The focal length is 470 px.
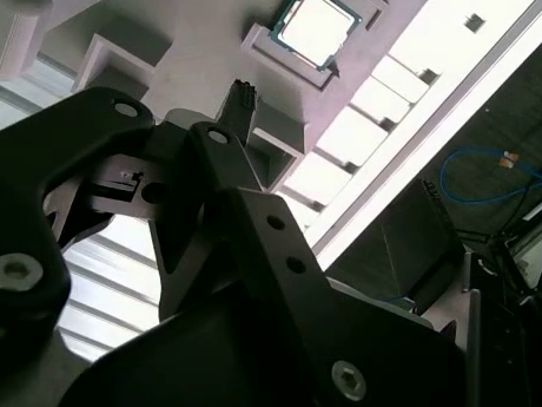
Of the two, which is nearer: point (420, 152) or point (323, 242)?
point (420, 152)

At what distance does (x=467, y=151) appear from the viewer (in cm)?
127.7

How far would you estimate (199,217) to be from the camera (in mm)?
98

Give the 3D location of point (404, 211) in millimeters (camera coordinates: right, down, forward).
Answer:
(44, 3, 150)

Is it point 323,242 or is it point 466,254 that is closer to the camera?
point 466,254

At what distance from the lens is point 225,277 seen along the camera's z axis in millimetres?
93

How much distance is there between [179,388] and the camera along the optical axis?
6.3 centimetres

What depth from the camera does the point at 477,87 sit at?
0.286 meters

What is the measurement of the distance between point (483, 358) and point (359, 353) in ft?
0.091

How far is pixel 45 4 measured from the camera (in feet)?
0.446

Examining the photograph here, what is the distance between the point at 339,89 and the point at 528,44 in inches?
4.59

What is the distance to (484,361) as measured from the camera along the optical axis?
8.2 cm

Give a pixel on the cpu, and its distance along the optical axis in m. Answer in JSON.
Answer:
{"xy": [317, 24], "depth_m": 0.248}

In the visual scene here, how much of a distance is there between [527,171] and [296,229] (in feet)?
4.646

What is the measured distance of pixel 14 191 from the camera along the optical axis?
74mm

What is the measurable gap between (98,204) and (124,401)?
0.054 m

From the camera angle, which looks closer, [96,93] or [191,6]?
[96,93]

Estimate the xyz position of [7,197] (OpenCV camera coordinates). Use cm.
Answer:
(-4.0, -0.1, 7.2)
